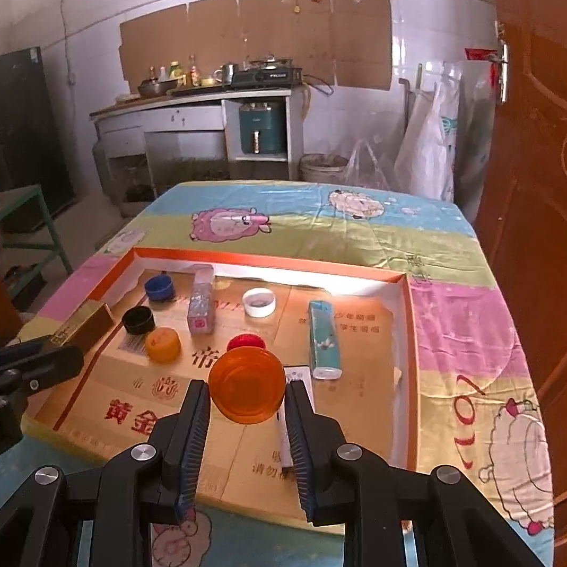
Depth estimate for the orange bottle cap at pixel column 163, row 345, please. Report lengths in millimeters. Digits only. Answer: 260
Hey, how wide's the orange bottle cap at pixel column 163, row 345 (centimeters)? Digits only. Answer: 2.9
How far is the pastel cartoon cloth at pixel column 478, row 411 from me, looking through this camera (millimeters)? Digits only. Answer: 202
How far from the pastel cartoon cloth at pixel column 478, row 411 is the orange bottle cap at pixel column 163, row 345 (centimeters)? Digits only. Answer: 26.2
